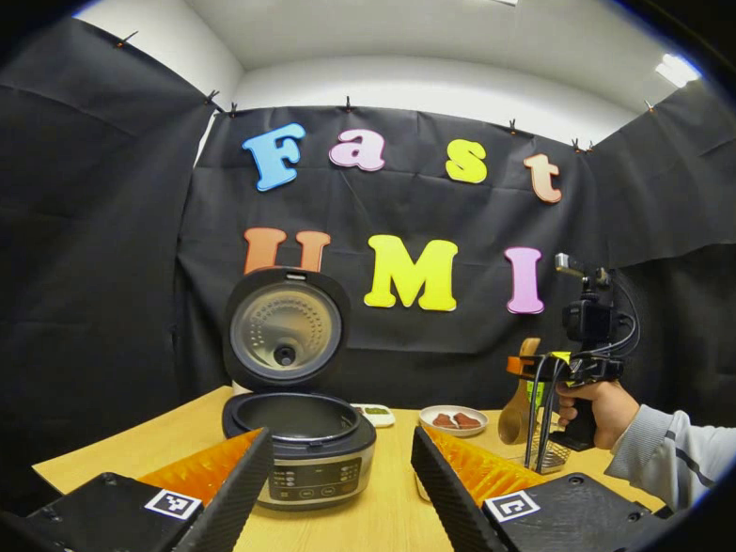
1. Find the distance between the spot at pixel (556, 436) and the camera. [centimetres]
About 28.1 centimetres.
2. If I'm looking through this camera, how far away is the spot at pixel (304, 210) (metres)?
The camera is 1.168 metres from the spot at pixel (304, 210).
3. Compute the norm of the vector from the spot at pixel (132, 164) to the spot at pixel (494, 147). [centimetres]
Estimated: 155.9 centimetres.
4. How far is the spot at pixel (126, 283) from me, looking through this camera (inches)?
I'd estimate 31.8 inches.
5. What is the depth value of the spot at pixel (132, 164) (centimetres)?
Approximately 78.3 centimetres.
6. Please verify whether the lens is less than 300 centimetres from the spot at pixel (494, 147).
Yes
